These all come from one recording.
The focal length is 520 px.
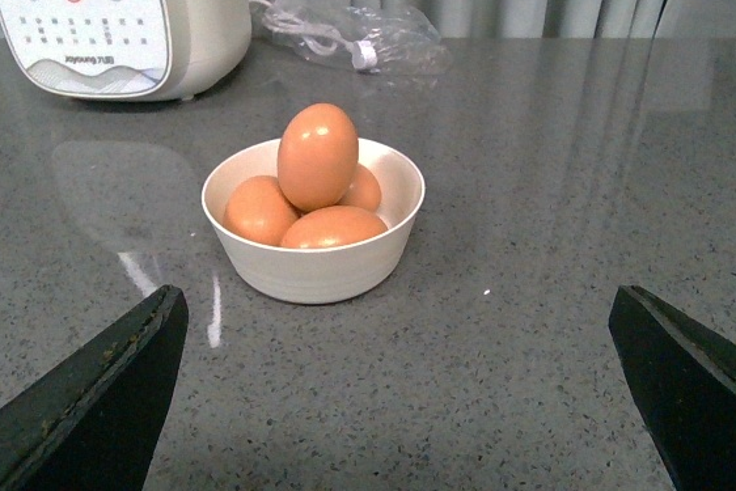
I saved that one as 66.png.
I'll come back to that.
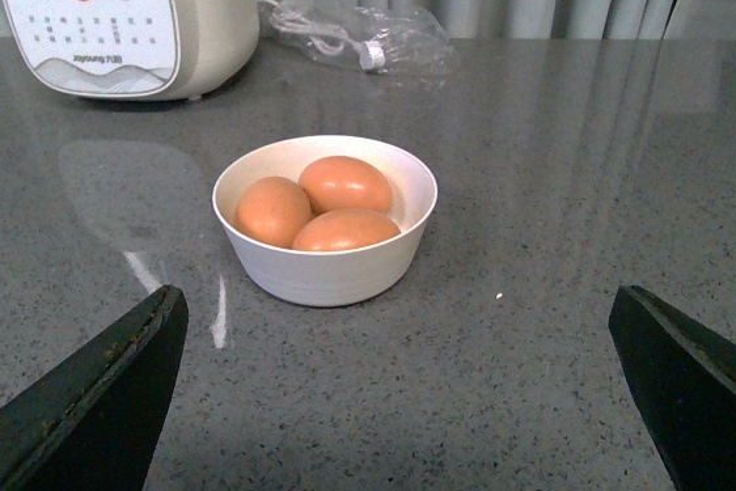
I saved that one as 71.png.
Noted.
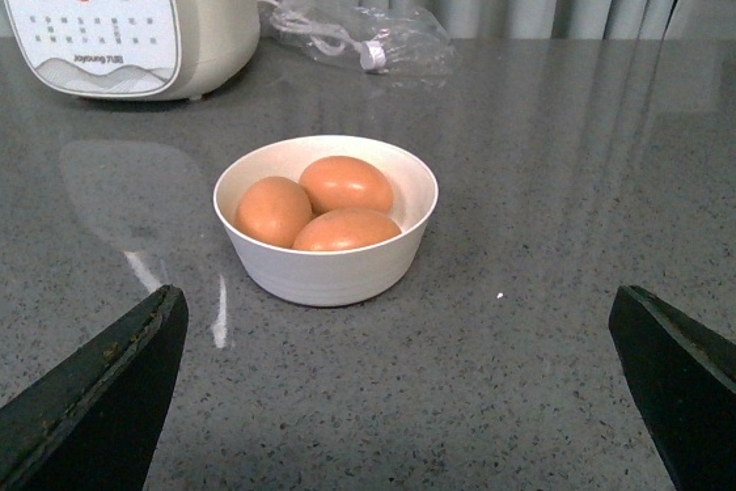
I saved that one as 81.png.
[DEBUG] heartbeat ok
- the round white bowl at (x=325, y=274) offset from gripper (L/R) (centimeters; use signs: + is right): -1.8
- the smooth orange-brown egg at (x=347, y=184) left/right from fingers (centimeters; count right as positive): -0.8
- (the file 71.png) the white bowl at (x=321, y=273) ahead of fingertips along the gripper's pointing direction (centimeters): 10.9
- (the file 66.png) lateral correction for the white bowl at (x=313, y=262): left
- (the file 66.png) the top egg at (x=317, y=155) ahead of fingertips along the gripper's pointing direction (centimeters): 15.5
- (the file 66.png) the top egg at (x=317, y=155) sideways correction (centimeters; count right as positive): -2.3
